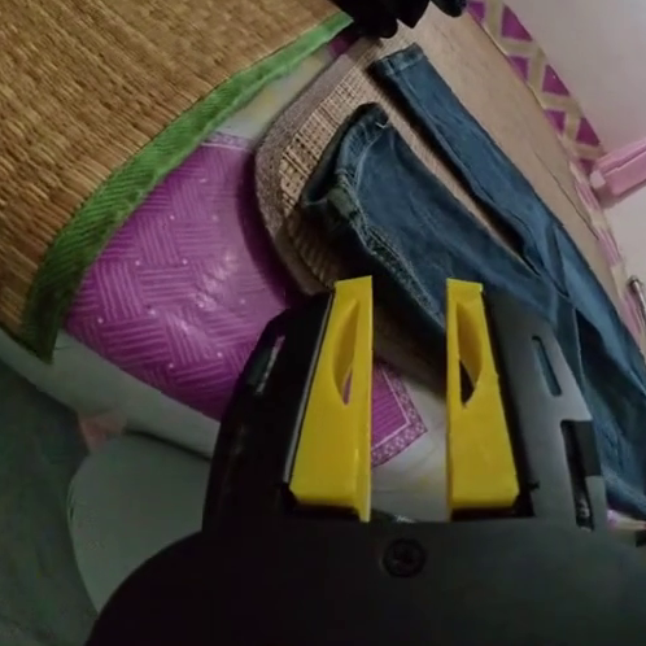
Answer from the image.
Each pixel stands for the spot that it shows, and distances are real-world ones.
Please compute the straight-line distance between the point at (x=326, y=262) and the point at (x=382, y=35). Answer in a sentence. The point at (x=326, y=262) and the point at (x=382, y=35) are 15.3 inches apart.
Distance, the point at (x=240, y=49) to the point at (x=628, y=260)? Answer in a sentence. Going straight from the point at (x=240, y=49) to the point at (x=628, y=260) covers 87.0 inches.
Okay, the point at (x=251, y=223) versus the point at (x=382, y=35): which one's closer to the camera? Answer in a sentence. Of the point at (x=251, y=223) and the point at (x=382, y=35), the lower depth value goes to the point at (x=251, y=223).
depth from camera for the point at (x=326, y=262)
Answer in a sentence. The depth of the point at (x=326, y=262) is 8.6 inches.
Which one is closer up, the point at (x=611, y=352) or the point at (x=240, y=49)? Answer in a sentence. The point at (x=611, y=352) and the point at (x=240, y=49) differ in depth, and the closer of them is the point at (x=240, y=49).
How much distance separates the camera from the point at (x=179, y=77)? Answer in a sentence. From where the picture was taken, the point at (x=179, y=77) is about 7.2 inches away.
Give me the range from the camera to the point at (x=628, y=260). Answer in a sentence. The distance from the camera to the point at (x=628, y=260) is 61.0 inches.
